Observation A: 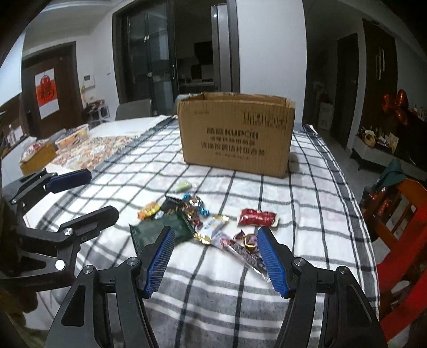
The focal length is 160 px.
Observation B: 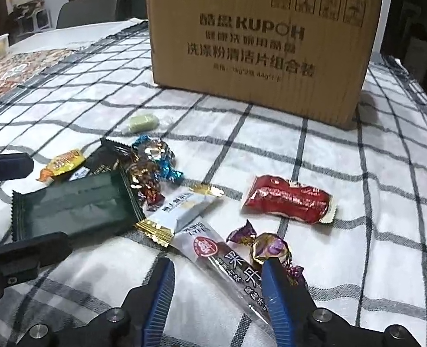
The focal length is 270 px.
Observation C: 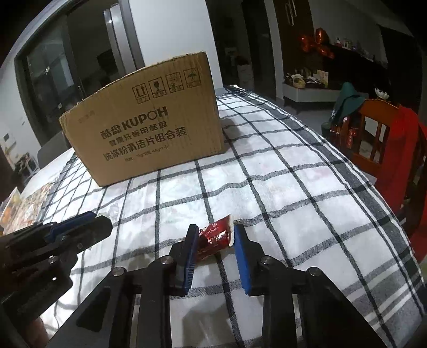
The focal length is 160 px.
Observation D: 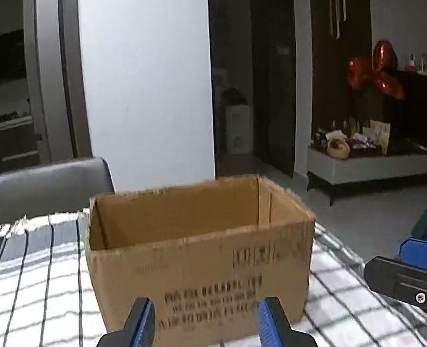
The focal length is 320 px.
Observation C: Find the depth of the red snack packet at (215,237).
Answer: 0.114 m
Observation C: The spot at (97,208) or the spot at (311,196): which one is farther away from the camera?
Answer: The spot at (97,208)
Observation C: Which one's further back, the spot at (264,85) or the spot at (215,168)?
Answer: The spot at (264,85)
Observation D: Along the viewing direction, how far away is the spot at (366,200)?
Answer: 2.524 m
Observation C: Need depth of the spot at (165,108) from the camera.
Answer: 0.183 m
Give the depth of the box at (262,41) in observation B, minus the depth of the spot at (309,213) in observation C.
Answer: 0.078 m
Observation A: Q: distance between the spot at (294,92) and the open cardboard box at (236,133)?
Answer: 1.294 m
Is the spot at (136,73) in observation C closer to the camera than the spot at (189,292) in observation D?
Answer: Yep
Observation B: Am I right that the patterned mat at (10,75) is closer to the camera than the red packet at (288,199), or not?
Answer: Nope
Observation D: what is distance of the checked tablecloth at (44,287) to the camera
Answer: 0.445 m
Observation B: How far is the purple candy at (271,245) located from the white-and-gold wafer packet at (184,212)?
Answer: 0.054 m
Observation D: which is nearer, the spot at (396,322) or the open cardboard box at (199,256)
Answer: The open cardboard box at (199,256)
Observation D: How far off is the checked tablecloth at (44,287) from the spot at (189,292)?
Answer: 0.300 m
